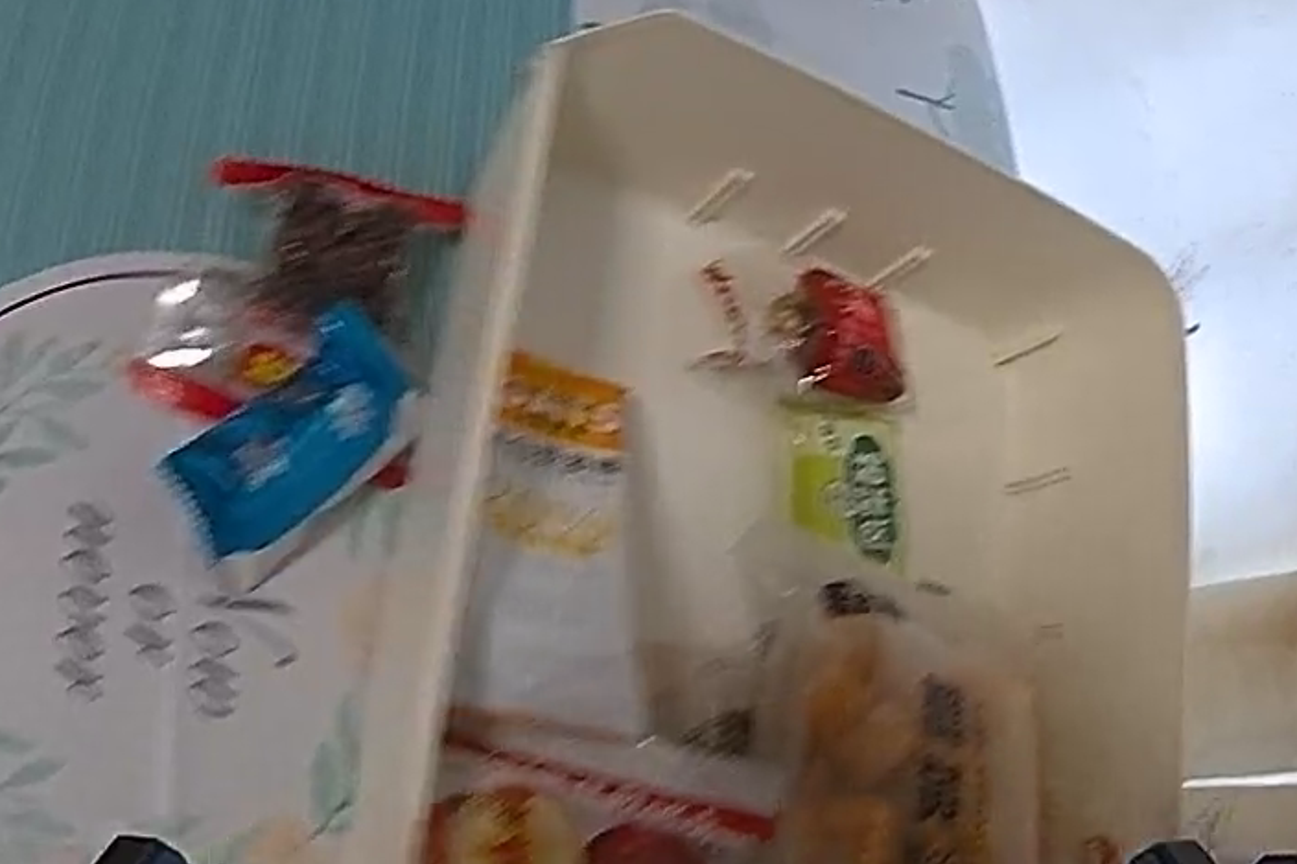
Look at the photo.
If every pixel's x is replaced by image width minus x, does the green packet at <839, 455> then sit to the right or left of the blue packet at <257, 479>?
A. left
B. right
A
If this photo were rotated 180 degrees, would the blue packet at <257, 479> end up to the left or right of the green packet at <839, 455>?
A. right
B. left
A
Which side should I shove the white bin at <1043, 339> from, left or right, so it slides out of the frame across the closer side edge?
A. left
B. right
A
